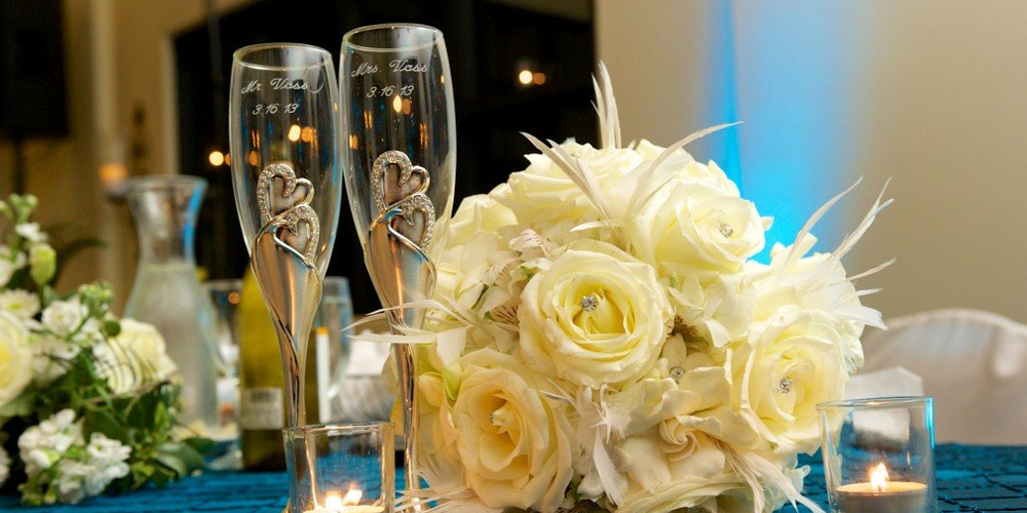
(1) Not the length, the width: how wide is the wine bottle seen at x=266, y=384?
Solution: 6.6 cm
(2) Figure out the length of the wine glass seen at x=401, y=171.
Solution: 25.0 cm
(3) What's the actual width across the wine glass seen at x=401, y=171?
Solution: 5.7 cm
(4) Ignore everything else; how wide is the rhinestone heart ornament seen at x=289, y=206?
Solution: 3.2 cm
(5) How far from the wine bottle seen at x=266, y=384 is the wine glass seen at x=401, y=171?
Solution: 44.4 cm
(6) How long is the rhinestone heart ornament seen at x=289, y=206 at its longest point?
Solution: 6.0 cm
